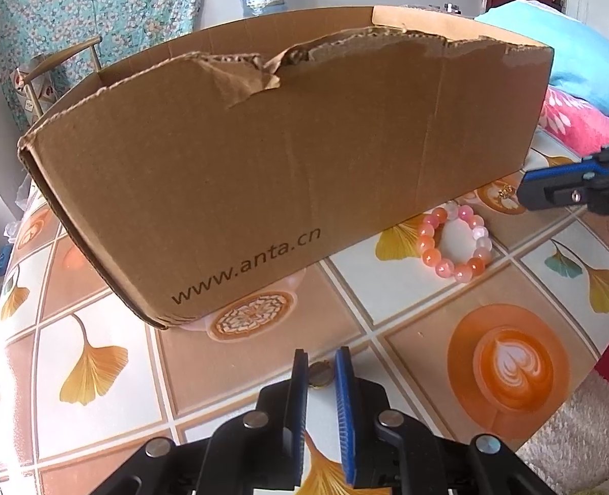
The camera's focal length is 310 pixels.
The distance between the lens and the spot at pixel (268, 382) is 12.0 cm.
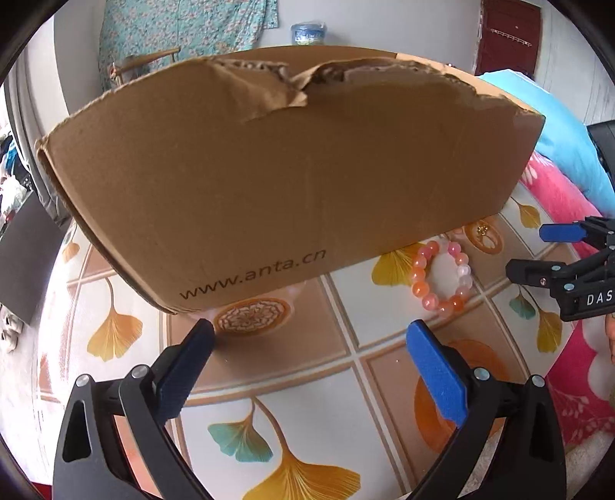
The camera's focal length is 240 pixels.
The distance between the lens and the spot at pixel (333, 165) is 7.6 cm.
